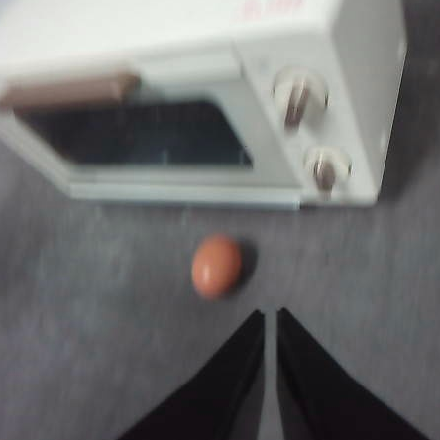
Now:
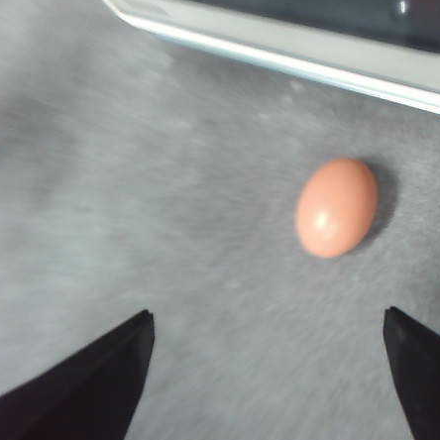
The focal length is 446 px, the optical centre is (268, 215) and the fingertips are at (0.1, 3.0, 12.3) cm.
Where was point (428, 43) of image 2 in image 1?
[240, 164]
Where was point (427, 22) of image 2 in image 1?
[233, 153]
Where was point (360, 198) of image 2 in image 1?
[229, 258]
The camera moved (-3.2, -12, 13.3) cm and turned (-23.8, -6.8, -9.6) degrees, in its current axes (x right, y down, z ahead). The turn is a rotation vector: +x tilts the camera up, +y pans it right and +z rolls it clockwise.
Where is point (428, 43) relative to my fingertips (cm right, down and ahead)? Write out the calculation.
Match in image 1: (240, 164)
Lens distortion: small
Without the rotation = (240, 164) rotated by (23.8, 6.8, 9.6) degrees = (321, -45)
Disparity in x = 321 - 428 = -107 px
Pixels from centre = 321 - 268 = 53 px
Depth = (focal length * move right - pixels from centre * move ahead) / disparity = (446 * (-3.2) - 53 * 13.3) / (-107) = (-1427.2 - 704.9) / (-107) = -2132.1 / (-107) = 19.9 cm
Right of the camera = (x - centre x) * depth / focal length = (428 - 268) * 19.9 / 446 = 7.1 cm
Down from the camera = (y - centre y) * depth / focal length = (43 - 215) * 19.9 / 446 = -7.7 cm
Offset = (right, down, depth) - fingertips = (7.1, -7.7, 19.9) - (0.1, 3.0, 12.3) = (7.0, -10.7, 7.6) cm
Between the fingers? no
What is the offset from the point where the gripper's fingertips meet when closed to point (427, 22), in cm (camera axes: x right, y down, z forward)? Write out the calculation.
Match in image 1: (233, 153)
Lens distortion: small
Without the rotation = (233, 153) rotated by (23.8, 6.8, 9.6) degrees = (315, -61)
Disparity in x = 315 - 427 = -112 px
Pixels from centre = 315 - 268 = 47 px
Depth = (focal length * move right - pixels from centre * move ahead) / disparity = (446 * (-3.2) - 47 * 13.3) / (-112) = (-1427.2 - 625.1) / (-112) = -2052.3 / (-112) = 18.3 cm
Right of the camera = (x - centre x) * depth / focal length = (427 - 268) * 18.3 / 446 = 6.5 cm
Down from the camera = (y - centre y) * depth / focal length = (22 - 215) * 18.3 / 446 = -7.9 cm
Offset = (right, down, depth) - fingertips = (6.5, -7.9, 18.3) - (0.1, 3.0, 12.3) = (6.4, -10.9, 6.0) cm
Between the fingers? no
